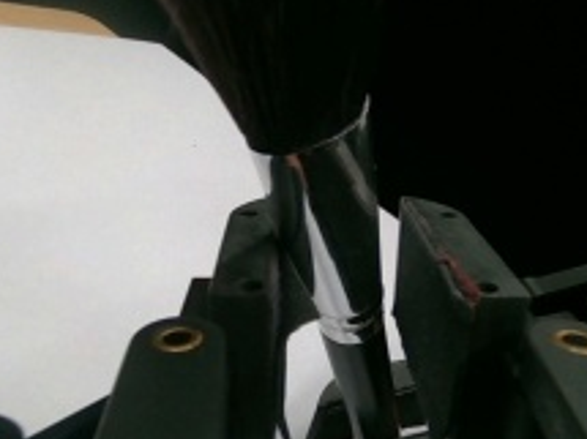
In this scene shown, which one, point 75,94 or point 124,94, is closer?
point 75,94

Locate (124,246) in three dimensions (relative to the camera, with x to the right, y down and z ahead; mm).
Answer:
(-86, 14, 301)

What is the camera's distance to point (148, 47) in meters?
0.577

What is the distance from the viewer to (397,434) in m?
0.141

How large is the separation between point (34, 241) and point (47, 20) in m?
0.372

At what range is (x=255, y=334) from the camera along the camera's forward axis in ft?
0.253

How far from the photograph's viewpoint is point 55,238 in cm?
28.0

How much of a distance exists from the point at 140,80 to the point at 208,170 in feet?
0.438

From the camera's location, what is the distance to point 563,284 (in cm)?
19.3

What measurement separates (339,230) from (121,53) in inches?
19.72

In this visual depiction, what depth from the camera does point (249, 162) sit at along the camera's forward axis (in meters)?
0.463

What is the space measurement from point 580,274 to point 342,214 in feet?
0.502

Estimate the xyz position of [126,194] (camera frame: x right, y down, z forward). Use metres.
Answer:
(-0.096, -0.014, 0.341)

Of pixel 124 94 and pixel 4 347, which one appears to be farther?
pixel 124 94

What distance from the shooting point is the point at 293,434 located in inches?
9.92

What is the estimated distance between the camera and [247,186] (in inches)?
16.68

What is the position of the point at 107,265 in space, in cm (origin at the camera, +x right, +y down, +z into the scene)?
(-8.9, 2.2, 28.2)

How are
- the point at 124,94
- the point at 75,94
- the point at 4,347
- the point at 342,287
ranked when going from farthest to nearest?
the point at 124,94 → the point at 75,94 → the point at 4,347 → the point at 342,287

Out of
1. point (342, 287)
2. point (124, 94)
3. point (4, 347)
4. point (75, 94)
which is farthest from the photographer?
point (124, 94)

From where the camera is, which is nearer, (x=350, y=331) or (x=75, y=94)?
(x=350, y=331)

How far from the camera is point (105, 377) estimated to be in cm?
22.8

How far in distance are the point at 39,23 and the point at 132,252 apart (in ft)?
1.159
